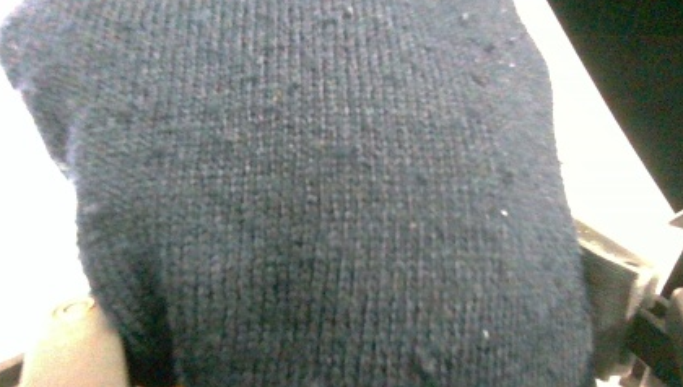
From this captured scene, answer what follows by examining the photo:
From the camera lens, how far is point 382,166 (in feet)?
0.203

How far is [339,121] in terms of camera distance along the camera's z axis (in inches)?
2.46

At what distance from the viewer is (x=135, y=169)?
62mm

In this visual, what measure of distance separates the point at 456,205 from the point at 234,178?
0.039 metres

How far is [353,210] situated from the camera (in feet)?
0.197

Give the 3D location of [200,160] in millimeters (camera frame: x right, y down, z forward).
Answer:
(-25, -6, 62)

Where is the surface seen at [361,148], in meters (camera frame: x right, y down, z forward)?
(0.004, -0.008, 0.062)

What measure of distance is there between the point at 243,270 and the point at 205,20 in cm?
4.7

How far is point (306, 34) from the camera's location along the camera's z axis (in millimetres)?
66

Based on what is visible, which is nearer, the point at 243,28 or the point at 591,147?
the point at 243,28

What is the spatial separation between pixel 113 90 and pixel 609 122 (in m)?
0.512

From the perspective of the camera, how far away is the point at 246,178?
61mm

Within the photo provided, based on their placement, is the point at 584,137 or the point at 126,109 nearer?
the point at 126,109

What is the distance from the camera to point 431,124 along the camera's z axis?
0.065m

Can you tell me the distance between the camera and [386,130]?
6.3 centimetres

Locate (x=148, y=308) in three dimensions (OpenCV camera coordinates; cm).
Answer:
(-3.4, 2.0, 6.1)

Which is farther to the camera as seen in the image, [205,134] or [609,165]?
[609,165]

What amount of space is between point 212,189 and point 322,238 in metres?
0.021

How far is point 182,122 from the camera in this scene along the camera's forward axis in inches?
2.49

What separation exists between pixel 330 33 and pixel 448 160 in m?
0.032
